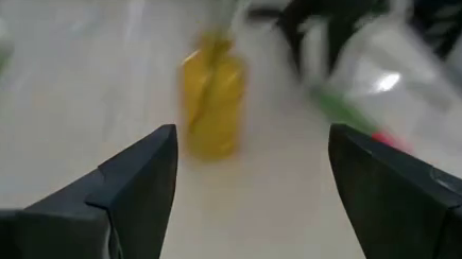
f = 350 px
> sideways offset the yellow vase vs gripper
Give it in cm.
Left 1.9 cm
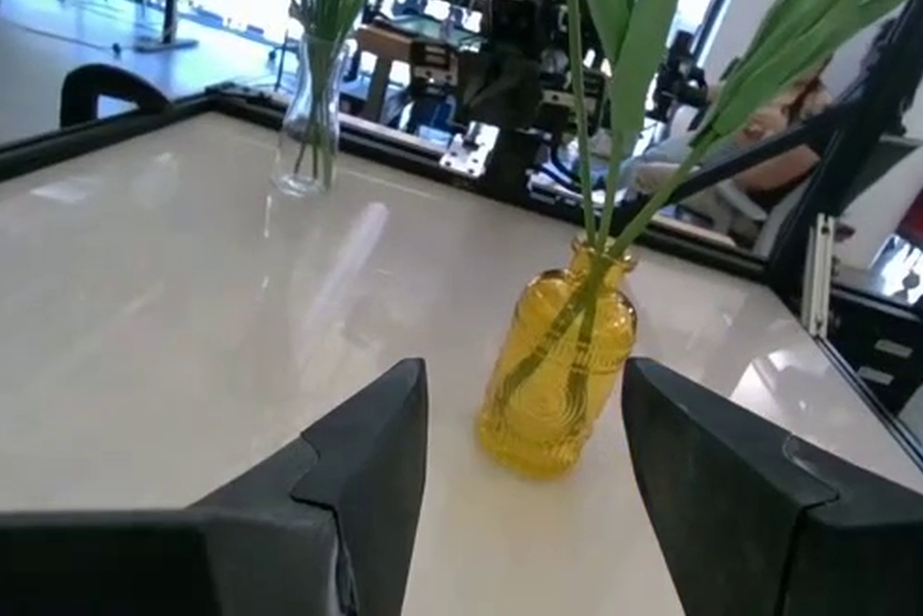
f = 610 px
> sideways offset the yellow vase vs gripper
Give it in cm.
Right 3.5 cm
